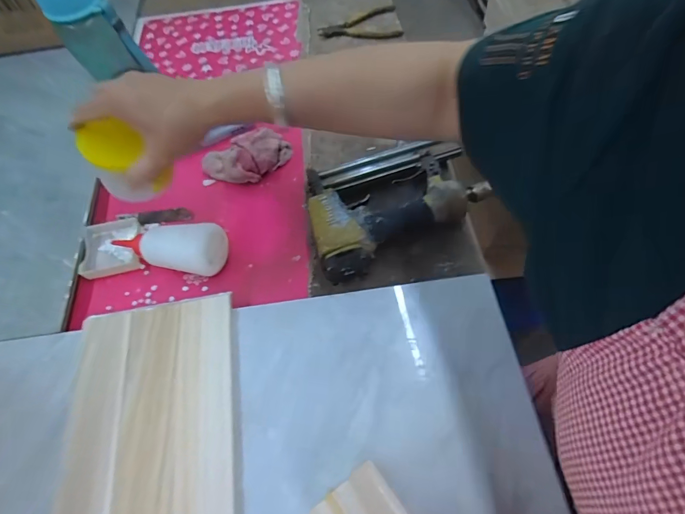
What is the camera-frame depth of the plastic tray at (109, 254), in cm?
52.2
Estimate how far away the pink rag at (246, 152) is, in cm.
55.7
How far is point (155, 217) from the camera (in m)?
0.535
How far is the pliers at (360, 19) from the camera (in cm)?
72.1
